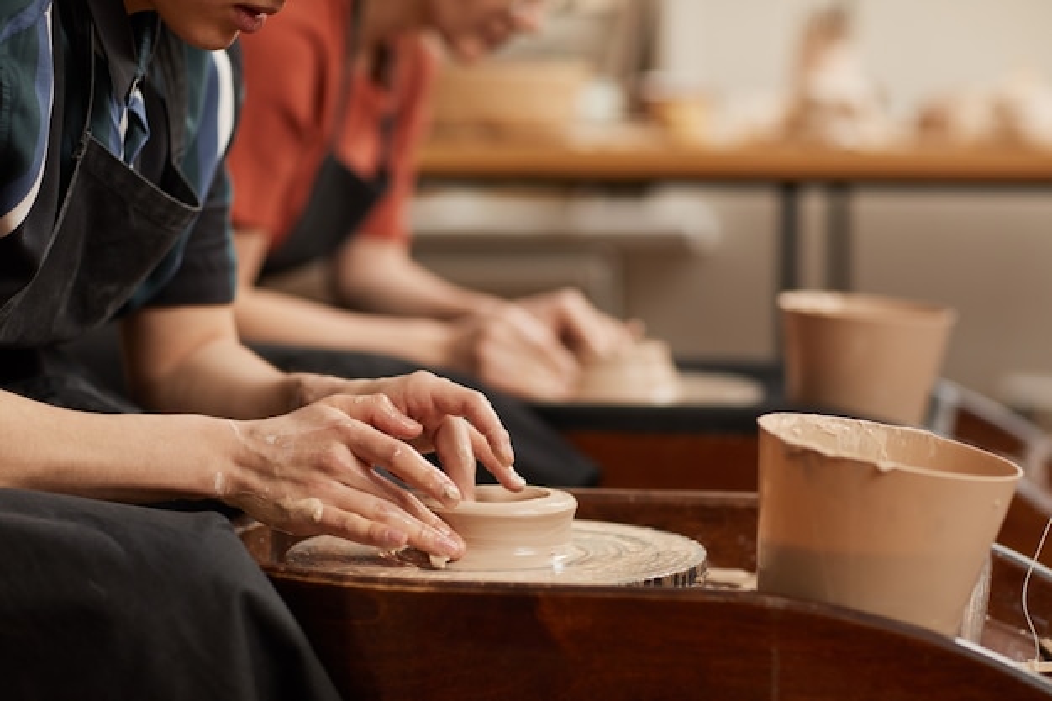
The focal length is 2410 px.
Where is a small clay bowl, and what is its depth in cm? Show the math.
Position in the image: (511, 527)
Opposite edges: (436, 513), (572, 525)
Size in pixels = sqrt((572 - 436)^2 + (525 - 513)^2) = 137 px
True size: about 9.5 cm
Distance = focal length * true size / size in pixels = 2410 * 9.5 / 137 = 167.1 cm
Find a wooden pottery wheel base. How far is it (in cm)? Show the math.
Position in the image: (565, 565)
Opposite edges: (283, 562), (706, 558)
Size in pixels = sqrt((706 - 283)^2 + (562 - 558)^2) = 423 px
True size: about 29.8 cm
Distance = focal length * true size / size in pixels = 2410 * 29.8 / 423 = 169.8 cm
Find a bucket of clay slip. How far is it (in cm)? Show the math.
Position in the image: (878, 516)
Opposite edges: (760, 490), (992, 543)
Size in pixels = sqrt((992 - 760)^2 + (543 - 490)^2) = 238 px
True size: about 15.6 cm
Distance = focal length * true size / size in pixels = 2410 * 15.6 / 238 = 158.0 cm
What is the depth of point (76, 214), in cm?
178.9
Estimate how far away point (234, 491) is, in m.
1.652
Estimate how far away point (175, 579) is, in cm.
153.4
